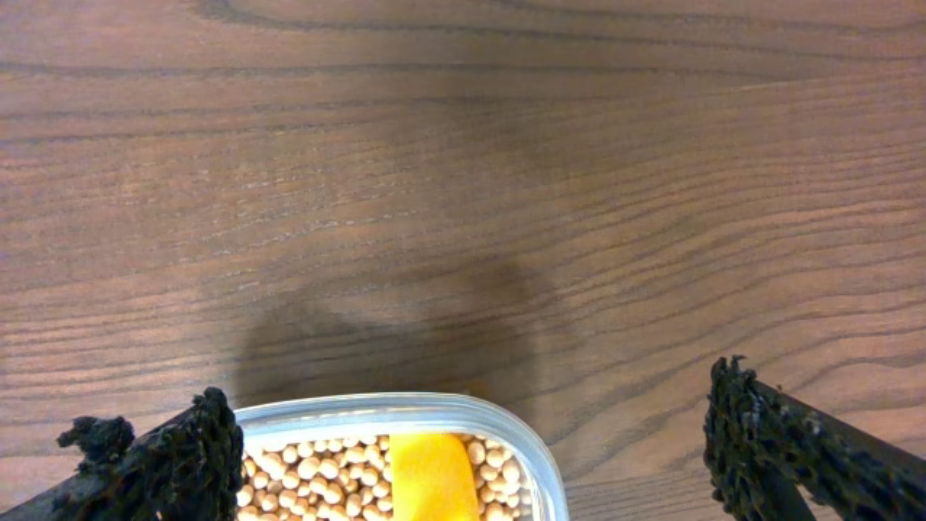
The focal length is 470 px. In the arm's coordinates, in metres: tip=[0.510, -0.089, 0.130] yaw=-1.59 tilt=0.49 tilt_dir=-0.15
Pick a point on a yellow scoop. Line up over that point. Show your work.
Yellow scoop: at (431, 471)
Where the gripper would land: (440, 344)
Gap right in the picture ≈ -0.004 m
Gap up in the picture ≈ -0.038 m
Picture right, in the arm's axes = (cos(yaw), sin(yaw)) = (cos(-1.59), sin(-1.59)) = (-0.019, -1.000)
Picture up, in the arm's axes = (-sin(yaw), cos(yaw)) = (1.000, -0.019)
Move = gap right * picture right + gap up * picture up = -0.004 * (-0.019, -1.000) + (-0.038) * (1.000, -0.019) = (-0.038, 0.005) m
Goal = tip + move = (0.510, -0.089) + (-0.038, 0.005) = (0.472, -0.084) m
Length of the move = sqrt((-0.038)^2 + 0.005^2) = 0.038 m
Lined up already (within 0.02 m)? 0.038 >= 0.02, so no
